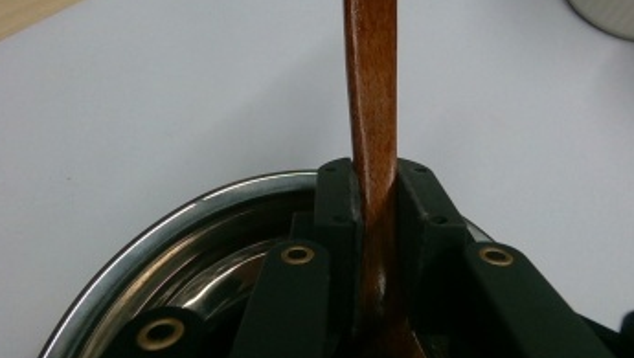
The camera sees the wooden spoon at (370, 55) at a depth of 3.7 inches.
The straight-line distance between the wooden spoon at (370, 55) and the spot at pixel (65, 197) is 5.7 inches.
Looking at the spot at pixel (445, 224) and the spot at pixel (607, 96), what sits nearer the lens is the spot at pixel (445, 224).
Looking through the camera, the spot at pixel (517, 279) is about 2.6 inches away.
